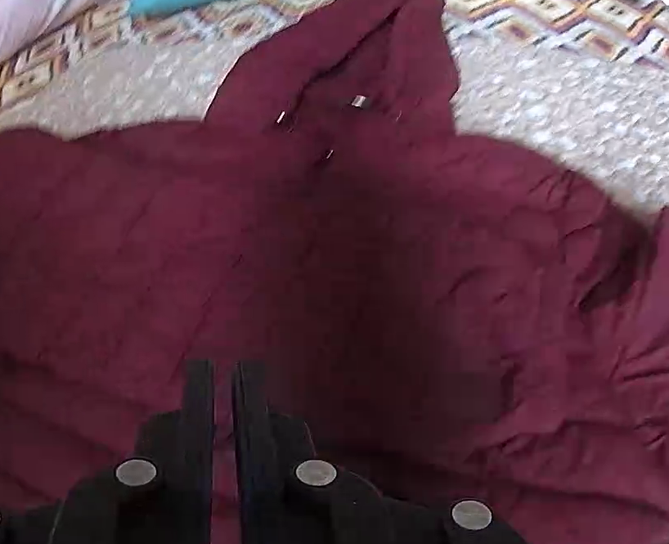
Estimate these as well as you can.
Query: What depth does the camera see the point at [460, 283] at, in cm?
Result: Approximately 25.1 centimeters.
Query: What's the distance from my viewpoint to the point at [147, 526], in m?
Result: Approximately 0.068 meters.
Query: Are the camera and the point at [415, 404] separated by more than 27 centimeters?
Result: Nope.
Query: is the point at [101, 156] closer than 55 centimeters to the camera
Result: Yep.
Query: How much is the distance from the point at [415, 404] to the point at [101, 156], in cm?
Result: Approximately 25.8 centimeters.
